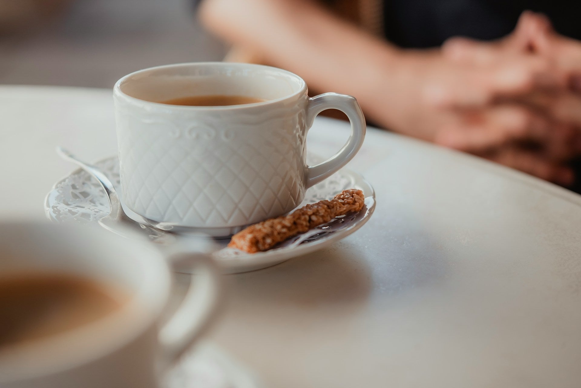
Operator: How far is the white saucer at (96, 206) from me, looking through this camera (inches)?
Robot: Around 15.1 in.
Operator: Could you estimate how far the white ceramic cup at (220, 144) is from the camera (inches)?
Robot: Around 13.7 in.
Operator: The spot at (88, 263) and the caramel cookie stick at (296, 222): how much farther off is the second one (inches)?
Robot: Around 3.4 in.
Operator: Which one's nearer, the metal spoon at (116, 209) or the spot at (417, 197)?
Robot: The metal spoon at (116, 209).
